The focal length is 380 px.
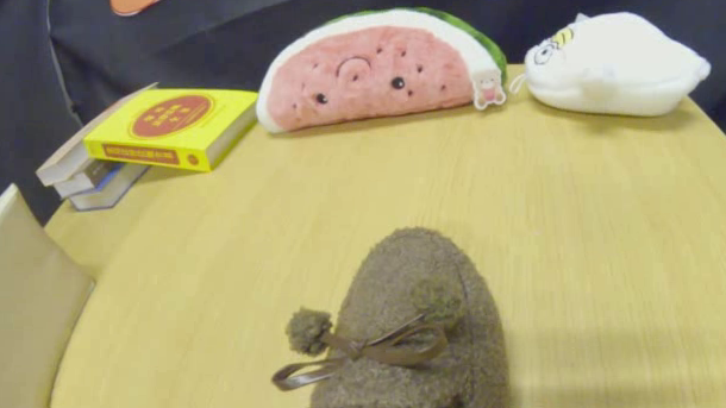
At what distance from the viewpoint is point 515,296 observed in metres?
0.203

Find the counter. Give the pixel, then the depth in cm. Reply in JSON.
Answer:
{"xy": [662, 292], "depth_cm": 17.1}

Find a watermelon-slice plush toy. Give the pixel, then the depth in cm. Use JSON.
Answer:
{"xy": [376, 68], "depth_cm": 40.1}

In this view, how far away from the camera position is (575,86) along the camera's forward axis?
32.5 centimetres

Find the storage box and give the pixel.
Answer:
(7, 315)

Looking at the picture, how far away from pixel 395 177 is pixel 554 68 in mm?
208

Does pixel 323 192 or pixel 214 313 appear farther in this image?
pixel 323 192

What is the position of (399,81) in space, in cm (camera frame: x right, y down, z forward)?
(3.2, -15.5, 40.4)

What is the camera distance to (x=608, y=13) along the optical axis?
0.500 meters

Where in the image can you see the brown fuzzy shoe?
(412,351)

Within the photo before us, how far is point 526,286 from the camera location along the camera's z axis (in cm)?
20.7

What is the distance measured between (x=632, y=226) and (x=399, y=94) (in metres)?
0.291

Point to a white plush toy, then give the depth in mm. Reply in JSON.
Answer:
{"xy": [617, 63], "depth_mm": 285}

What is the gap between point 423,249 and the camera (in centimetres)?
18.4

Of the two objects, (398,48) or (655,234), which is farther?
(398,48)

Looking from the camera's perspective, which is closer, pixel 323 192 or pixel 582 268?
pixel 582 268

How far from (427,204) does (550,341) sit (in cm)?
16.5

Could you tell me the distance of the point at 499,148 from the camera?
0.354 meters

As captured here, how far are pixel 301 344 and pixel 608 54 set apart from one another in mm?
373

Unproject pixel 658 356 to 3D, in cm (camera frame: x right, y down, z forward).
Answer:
(14.7, 8.9, 13.8)

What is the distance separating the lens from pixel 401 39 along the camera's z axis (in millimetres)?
384

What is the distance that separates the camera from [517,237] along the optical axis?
0.246m
